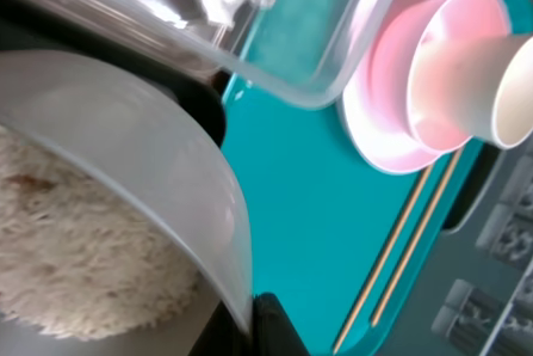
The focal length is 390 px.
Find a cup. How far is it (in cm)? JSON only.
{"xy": [483, 81], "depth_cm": 24.4}
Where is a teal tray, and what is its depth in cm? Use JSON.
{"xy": [324, 203], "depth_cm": 32.5}
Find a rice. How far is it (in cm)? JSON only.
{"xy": [47, 252], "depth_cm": 12.5}
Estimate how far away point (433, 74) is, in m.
0.280
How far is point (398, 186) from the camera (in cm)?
37.0
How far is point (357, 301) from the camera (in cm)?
39.2
